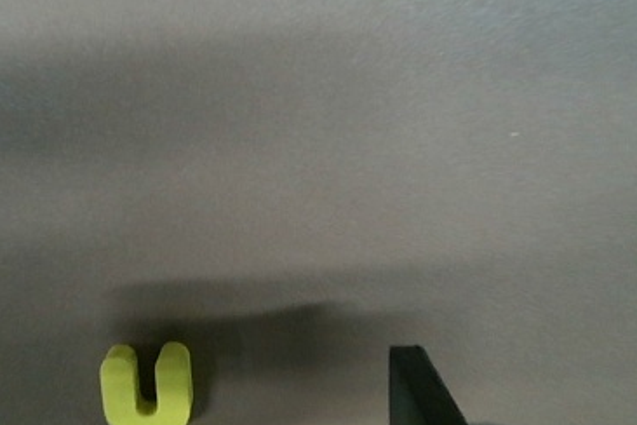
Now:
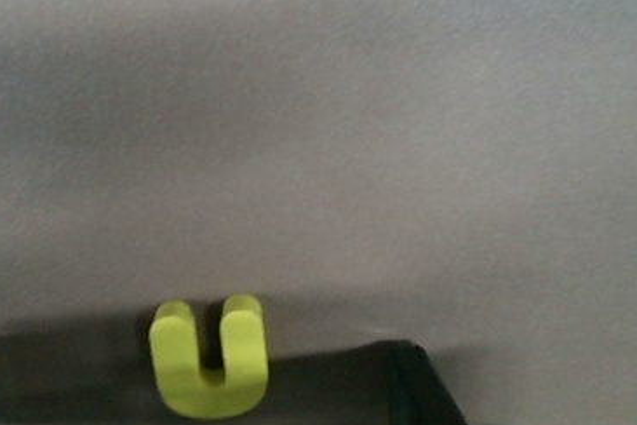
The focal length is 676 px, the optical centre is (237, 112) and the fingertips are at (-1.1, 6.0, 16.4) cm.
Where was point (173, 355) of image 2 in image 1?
[116, 388]
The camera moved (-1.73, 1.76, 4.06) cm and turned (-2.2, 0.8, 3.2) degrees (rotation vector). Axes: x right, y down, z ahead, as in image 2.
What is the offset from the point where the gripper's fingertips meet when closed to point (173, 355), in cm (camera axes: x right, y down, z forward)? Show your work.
Same point in image 1: (116, 388)
Lens distortion: small
With the camera's turn undone = (116, 388) rotated by (2.2, -0.8, -3.2) degrees = (123, 365)
Shift in x = 123 - 173 = -50 px
Pixels from centre = 123 - 237 = -114 px
Depth = (focal length × move right - pixels from centre × move ahead) / shift = (676 × (-1.73) - (-114) × 4.06) / (-50) = (-1169.48 - (-462.84)) / (-50) = -706.64 / (-50) = 14.1 cm
Right of the camera = (x - centre x) × depth / focal length = (173 - 237) × 14.1 / 676 = -1.3 cm
Down from the camera = (y - centre y) × depth / focal length = (355 - 112) × 14.1 / 676 = 5.1 cm
Offset = (right, down, depth) - fingertips = (-1.3, 5.1, 14.1) - (-1.1, 6.0, 16.4) = (-0.2, -0.9, -2.3) cm
Between the fingers? maybe
